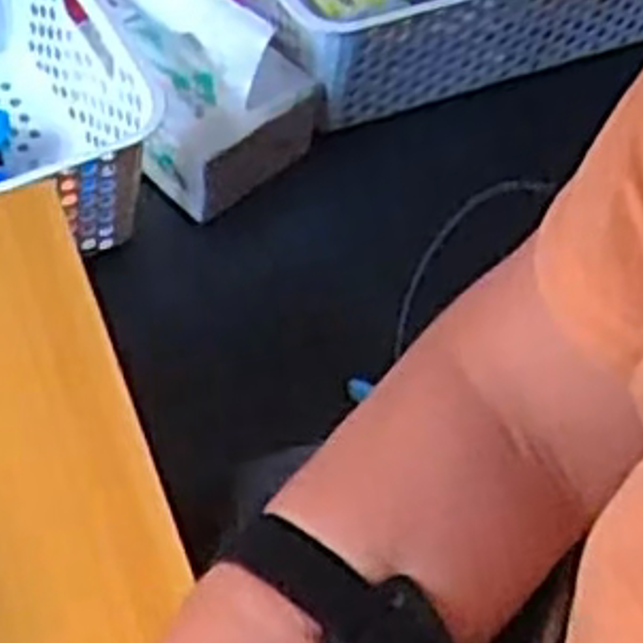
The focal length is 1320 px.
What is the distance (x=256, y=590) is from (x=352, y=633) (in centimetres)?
3.3

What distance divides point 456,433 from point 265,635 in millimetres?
92

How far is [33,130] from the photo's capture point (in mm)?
833

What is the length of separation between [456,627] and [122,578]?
0.120 m

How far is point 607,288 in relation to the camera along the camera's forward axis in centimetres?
38.5

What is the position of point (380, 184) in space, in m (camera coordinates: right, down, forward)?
(0.037, -0.088, 0.846)

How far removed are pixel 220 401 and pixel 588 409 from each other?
1.106 ft

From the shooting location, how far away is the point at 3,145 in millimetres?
780

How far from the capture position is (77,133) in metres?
0.818

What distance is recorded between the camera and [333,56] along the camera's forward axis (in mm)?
771

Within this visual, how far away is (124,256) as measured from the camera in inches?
30.26

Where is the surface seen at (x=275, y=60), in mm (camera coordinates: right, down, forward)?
(-27, -153, 767)

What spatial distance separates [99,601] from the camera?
467 mm

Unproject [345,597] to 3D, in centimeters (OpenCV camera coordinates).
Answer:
(0.7, 8.6, 41.5)

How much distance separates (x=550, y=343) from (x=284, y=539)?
0.106m

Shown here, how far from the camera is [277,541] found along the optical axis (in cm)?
43.2

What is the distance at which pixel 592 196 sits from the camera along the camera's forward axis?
385 mm
